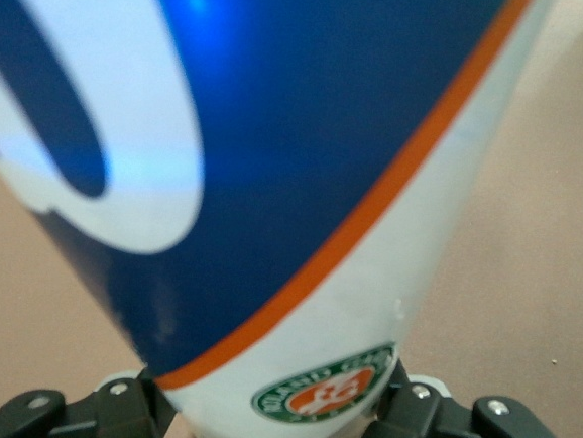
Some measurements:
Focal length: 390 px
Find the difference in distance from the camera, the point at x=571, y=122 versus the point at x=100, y=393. Roughly is fine. Spell it out.
one hundred ninety-one millimetres
What is the depth value of the point at x=570, y=145? Roughly is fine. Spell it out.
two hundred eighty-five millimetres
For this photo, is the point at x=26, y=343 or the point at x=246, y=415 closer to the camera?
the point at x=246, y=415
From this vantage point, how far off is the point at x=30, y=299? Roughly is fine. Spell it out.
two hundred twenty-four millimetres
Quick one: depth of the point at x=496, y=238? Roughly is fine. Spell it out.
two hundred thirty-two millimetres
how far is the point at x=26, y=343 from the point at x=30, y=299 in real life
Roughly is fine. Spell it out.
twenty-eight millimetres
